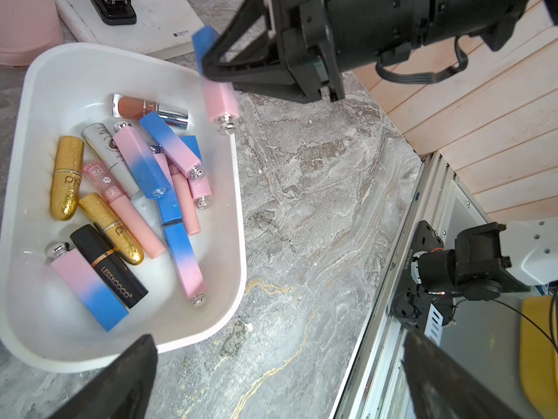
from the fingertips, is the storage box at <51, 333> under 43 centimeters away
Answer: yes
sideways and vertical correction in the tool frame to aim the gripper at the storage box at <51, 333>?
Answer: left by 17.1 centimeters; down by 8.0 centimeters
